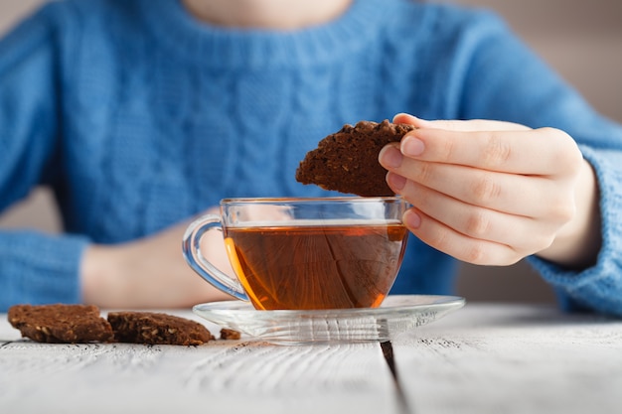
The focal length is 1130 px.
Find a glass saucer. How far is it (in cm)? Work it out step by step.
Position in the image: (330, 319)
Opposite edges: (195, 313), (463, 305)
Size in pixels = √((463 − 195)² + (313 − 305)²) = 268 px
Real size ≈ 13.1 cm
Depth = focal length × real size / size in pixels = 1130 × 13.1 / 268 = 55.2 cm
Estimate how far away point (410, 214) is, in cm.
58.5
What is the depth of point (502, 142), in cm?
56.7
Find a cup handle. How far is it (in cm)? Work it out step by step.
Position in the image: (203, 261)
Opposite edges: (192, 222), (242, 300)
Size in pixels = √((242 − 192)² + (300 − 222)²) = 93 px
Real size ≈ 5.0 cm
Depth = focal length × real size / size in pixels = 1130 × 5.0 / 93 = 60.8 cm
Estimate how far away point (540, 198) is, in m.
0.593
